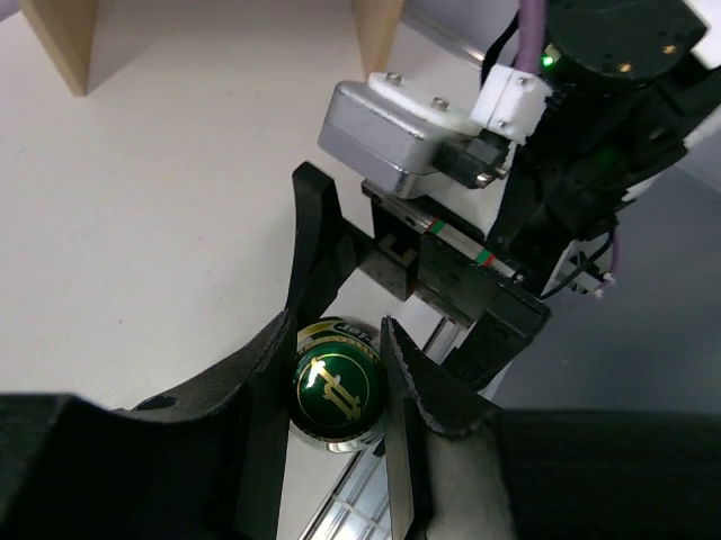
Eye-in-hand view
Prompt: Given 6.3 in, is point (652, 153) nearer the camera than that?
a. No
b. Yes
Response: a. No

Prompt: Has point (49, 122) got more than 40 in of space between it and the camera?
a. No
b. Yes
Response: a. No

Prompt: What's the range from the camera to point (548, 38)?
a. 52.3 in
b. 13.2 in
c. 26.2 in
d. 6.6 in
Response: d. 6.6 in

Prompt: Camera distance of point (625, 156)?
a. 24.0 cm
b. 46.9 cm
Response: a. 24.0 cm

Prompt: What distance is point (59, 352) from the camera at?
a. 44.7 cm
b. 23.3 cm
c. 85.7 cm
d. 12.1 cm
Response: a. 44.7 cm

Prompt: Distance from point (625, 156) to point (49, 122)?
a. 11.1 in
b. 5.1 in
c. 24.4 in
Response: c. 24.4 in

